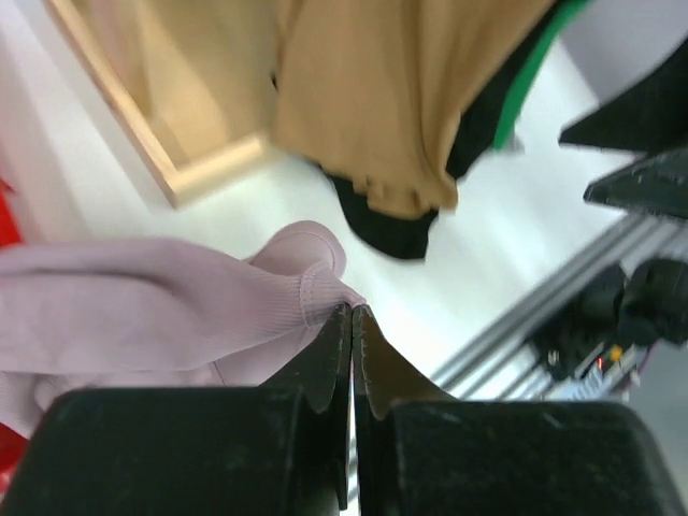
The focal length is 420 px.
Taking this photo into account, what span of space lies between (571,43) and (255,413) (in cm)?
80.8

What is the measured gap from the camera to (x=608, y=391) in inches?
20.97

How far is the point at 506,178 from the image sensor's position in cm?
55.7

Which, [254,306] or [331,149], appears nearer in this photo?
[254,306]

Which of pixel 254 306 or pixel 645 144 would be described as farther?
pixel 645 144

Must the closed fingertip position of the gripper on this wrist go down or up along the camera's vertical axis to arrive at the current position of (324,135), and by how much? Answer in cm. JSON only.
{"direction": "up", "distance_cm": 13.7}

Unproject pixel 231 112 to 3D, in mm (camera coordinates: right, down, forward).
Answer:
(-125, -155, 444)

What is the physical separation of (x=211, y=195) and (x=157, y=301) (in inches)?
9.64

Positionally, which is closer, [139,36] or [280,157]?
[139,36]

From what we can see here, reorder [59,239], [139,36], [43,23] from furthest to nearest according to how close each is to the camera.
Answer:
1. [43,23]
2. [59,239]
3. [139,36]

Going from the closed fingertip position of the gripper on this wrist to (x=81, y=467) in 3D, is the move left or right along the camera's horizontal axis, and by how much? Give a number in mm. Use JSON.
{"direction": "left", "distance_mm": 21}

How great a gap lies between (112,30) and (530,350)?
52.6 cm

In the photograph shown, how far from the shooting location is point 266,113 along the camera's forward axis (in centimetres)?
45.6

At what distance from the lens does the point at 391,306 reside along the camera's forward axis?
462mm

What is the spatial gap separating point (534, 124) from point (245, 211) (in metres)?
0.43

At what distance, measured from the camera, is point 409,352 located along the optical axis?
0.46 m

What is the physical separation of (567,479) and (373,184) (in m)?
0.42

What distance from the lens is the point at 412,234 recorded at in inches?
18.78

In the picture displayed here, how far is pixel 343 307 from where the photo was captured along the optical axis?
0.14m

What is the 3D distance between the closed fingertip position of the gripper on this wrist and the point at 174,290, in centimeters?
9.5

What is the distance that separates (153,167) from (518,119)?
480mm

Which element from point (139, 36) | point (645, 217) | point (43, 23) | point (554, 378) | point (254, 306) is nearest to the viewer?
point (254, 306)

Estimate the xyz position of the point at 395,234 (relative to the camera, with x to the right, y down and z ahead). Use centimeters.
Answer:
(5.1, -2.7, 47.2)

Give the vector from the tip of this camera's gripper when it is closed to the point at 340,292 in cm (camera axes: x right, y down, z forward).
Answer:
(-0.4, -0.7, 0.2)

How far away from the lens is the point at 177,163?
41.3 centimetres

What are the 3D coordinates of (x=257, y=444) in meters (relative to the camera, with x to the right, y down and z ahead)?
(-0.007, 0.014, 0.031)

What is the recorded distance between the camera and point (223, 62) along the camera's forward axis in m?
0.45
